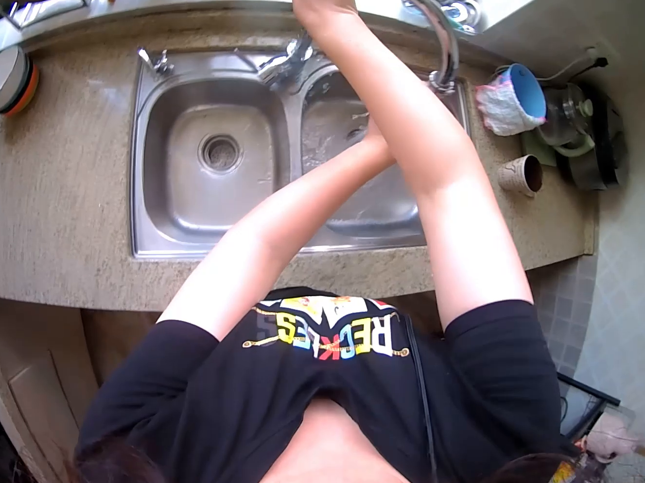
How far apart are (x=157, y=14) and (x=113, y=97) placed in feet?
0.644

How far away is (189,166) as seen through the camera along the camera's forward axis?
66.0 cm

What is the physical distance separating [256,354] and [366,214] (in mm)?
660

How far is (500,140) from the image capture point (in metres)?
0.674

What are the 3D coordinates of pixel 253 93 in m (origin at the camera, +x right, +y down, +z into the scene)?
(-0.206, -0.454, 0.822)

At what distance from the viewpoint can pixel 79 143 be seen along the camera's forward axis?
0.431m

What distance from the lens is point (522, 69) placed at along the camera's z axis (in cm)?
51.6

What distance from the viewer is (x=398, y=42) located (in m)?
0.555

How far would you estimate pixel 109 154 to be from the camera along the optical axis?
455 mm

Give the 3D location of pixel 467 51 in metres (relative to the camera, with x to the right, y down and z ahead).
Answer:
(0.373, -0.459, 0.570)

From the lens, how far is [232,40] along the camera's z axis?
0.499 metres

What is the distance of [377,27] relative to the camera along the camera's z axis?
0.513 meters

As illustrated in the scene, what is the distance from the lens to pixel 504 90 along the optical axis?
532 millimetres

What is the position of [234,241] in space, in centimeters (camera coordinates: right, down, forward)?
(-8.8, 0.1, 29.4)
